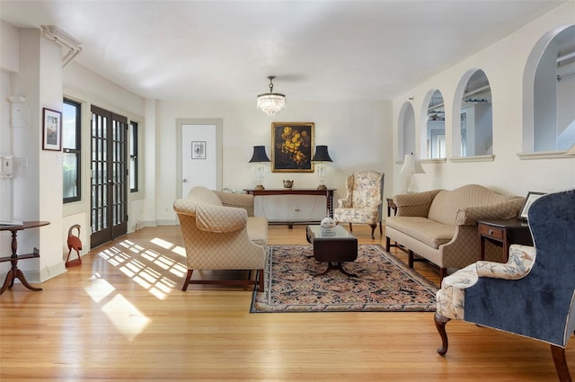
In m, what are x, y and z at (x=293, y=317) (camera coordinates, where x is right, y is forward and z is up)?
(0.04, 2.64, -0.94)

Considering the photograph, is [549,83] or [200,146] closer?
[549,83]

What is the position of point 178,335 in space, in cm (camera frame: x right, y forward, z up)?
(-71, 233, -95)

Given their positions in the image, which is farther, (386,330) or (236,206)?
(236,206)

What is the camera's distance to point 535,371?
1.92 meters

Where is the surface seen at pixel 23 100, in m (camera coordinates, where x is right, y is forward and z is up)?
(-2.51, 3.40, 0.86)

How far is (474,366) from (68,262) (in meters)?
4.07

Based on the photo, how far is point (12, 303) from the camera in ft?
9.54

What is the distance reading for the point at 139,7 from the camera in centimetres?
300

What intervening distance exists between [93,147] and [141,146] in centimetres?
180

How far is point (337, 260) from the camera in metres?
3.45

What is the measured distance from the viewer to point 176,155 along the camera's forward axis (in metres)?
7.10

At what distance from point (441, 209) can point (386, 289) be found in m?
1.63

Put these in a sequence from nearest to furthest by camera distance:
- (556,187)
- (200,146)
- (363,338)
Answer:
(363,338)
(556,187)
(200,146)

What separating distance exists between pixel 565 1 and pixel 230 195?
3.97 m

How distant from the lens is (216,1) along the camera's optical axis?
2.91 m

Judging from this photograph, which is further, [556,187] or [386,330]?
[556,187]

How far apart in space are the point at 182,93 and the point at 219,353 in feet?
17.5

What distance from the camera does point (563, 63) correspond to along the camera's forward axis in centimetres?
533

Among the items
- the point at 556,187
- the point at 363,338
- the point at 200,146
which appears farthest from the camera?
the point at 200,146

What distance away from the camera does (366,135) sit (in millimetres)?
7230

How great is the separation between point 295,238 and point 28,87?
153 inches

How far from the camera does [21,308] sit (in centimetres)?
280
